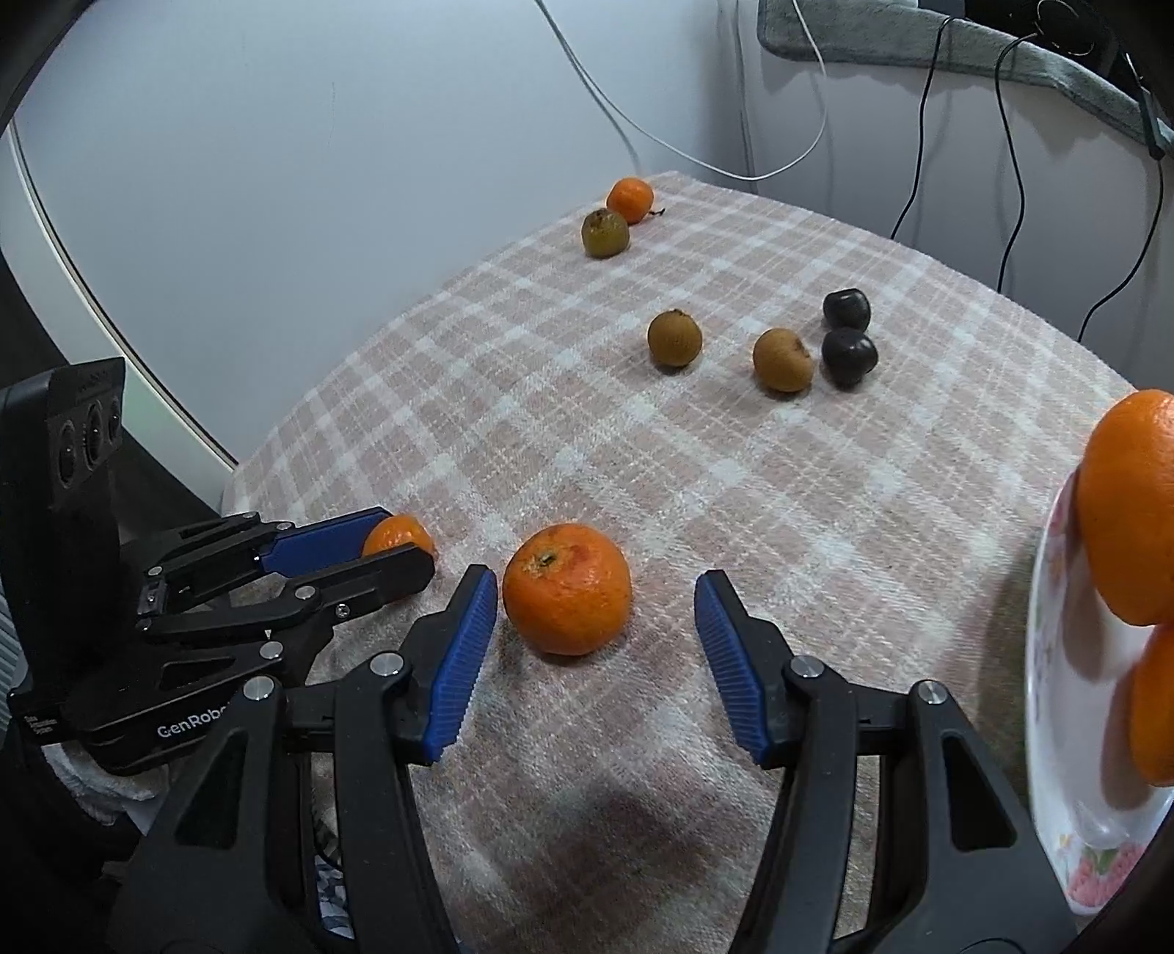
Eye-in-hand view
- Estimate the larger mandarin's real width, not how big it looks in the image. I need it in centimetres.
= 3.8
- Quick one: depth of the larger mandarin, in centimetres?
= 11.8
